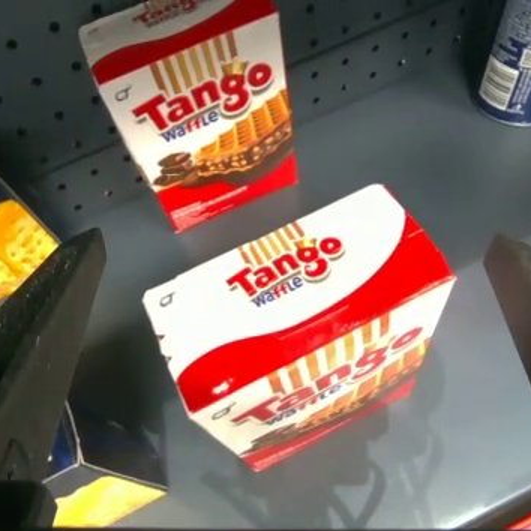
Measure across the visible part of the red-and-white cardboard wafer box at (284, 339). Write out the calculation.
Actual span: about 9.6 cm
Endpoints: (180, 392), (444, 260)
Apparent span = sqrt((444 - 180)^2 + (392 - 260)^2) = 295 px
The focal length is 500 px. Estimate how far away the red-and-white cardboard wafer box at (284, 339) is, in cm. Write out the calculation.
Depth = focal length * actual span / apparent span = 500 * 9.6 / 295 = 16.3 cm
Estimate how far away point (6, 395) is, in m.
0.077
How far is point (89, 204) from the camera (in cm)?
37.0
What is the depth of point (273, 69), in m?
0.278
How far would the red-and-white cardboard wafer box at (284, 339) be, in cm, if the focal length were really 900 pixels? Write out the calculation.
Depth = focal length * actual span / apparent span = 900 * 9.6 / 295 = 29.3 cm
